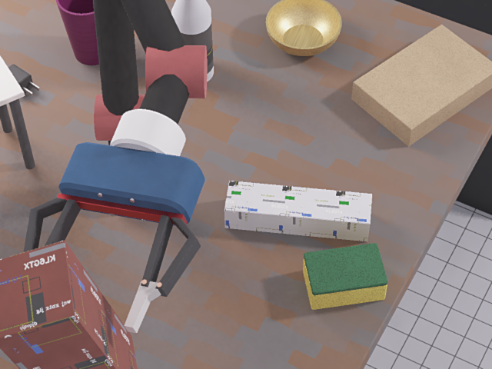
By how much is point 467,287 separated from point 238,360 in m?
1.068

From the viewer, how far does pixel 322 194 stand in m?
1.401

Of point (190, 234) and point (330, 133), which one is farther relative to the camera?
point (330, 133)

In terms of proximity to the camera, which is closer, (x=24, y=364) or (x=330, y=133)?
(x=24, y=364)

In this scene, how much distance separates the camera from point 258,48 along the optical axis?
1.608 m

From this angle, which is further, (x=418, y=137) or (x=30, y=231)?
(x=418, y=137)

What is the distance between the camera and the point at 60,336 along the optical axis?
0.952 metres

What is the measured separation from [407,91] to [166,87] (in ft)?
1.541

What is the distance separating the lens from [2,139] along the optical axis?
151.1 centimetres

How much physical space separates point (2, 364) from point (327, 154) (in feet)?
1.609

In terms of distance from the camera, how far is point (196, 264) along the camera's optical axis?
138.7 centimetres

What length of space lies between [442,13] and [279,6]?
531mm

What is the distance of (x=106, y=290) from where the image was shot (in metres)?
1.365

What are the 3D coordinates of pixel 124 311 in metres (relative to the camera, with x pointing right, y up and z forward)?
(-0.143, -0.150, 1.347)

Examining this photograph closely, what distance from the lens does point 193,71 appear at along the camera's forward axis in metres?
1.148

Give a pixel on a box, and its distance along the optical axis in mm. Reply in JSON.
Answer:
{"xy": [423, 84], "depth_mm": 1515}

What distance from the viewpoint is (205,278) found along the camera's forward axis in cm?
137.5

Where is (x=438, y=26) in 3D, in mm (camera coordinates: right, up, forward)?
(266, 218, 1581)
